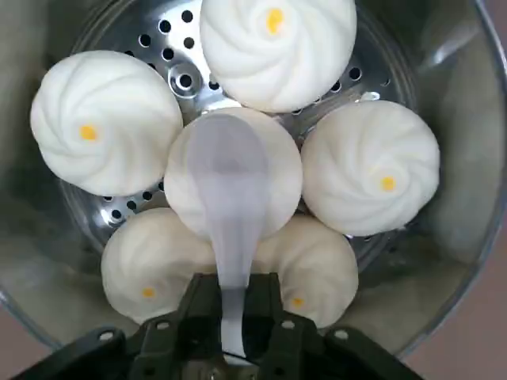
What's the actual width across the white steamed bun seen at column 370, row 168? 7.1 centimetres
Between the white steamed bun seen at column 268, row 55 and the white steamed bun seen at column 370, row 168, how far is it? Approximately 7.3 centimetres.
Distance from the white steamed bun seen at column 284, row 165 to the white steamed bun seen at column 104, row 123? I'd say 9.2 centimetres.
